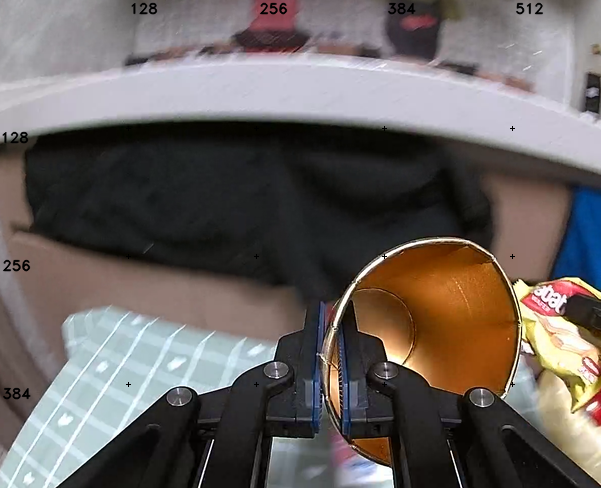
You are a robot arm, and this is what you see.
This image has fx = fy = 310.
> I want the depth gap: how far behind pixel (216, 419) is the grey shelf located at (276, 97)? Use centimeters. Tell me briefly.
Something like 17.5 cm.
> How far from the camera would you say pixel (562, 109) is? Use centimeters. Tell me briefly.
Estimated at 19.9 cm.
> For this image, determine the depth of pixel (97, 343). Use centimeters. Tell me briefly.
I'd say 35.3 cm.
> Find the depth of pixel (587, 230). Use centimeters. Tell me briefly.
Roughly 25.4 cm.
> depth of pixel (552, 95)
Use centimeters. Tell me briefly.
Roughly 62.9 cm.
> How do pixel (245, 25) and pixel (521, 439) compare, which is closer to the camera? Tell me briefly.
Pixel (521, 439) sits closer.
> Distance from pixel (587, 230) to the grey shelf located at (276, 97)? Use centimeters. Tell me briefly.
Estimated: 38.0 cm.
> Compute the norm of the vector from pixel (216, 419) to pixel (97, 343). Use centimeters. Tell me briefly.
They're about 40.3 cm apart.
